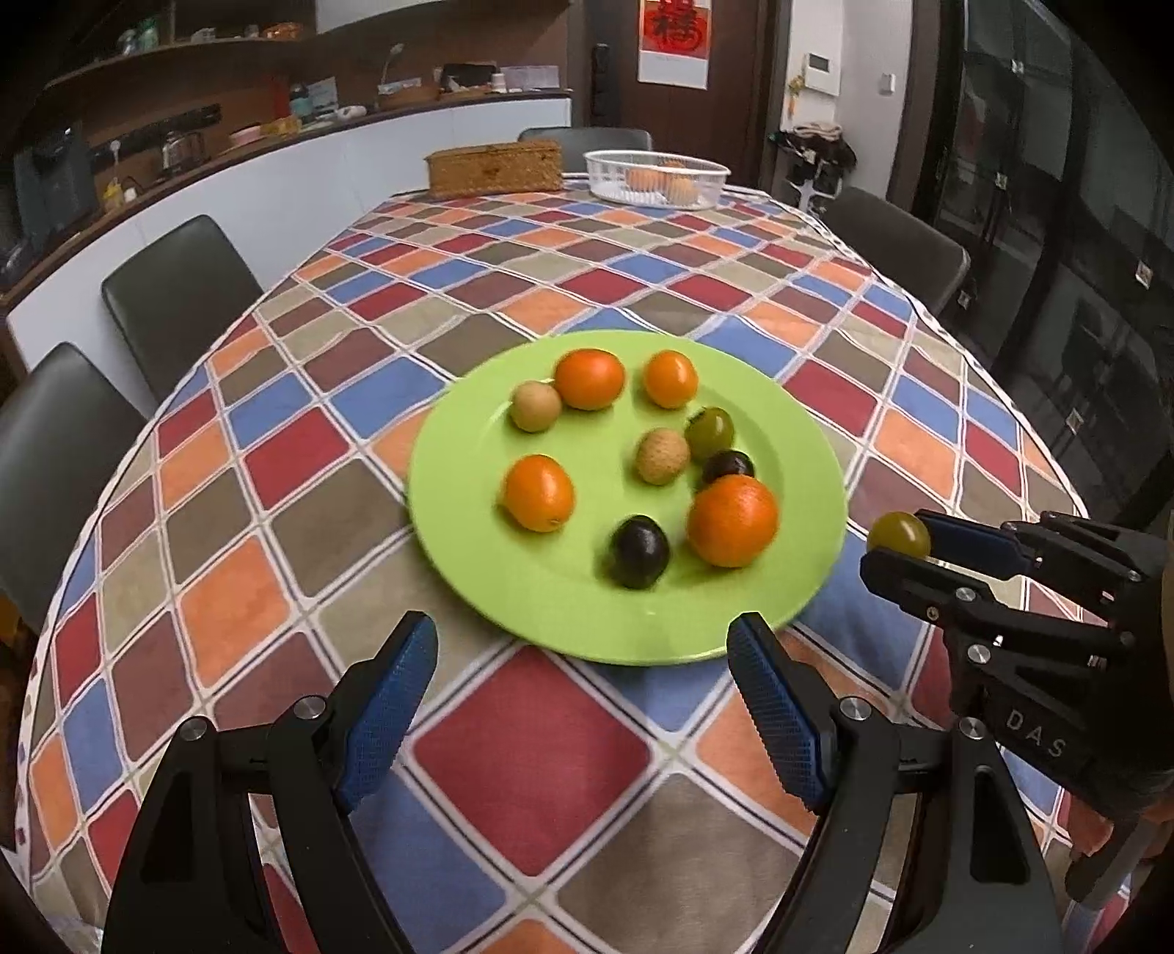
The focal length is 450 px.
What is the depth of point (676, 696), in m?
0.16
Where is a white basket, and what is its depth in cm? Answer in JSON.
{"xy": [662, 180], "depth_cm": 57.4}
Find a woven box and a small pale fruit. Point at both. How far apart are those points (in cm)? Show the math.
Woven box: at (507, 166), depth: about 66.1 cm
Small pale fruit: at (536, 405), depth: about 23.4 cm
Difference across the image: about 57.5 cm
Depth difference = 66.1 - 23.4 = 42.7 cm
Total distance = sqrt(difference across the image^2 + depth difference^2) = sqrt(57.5^2 + 42.7^2) = 71.6 cm
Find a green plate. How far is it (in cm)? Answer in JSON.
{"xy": [544, 588], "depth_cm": 17.7}
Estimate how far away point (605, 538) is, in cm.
20.4
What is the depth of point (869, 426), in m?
0.27
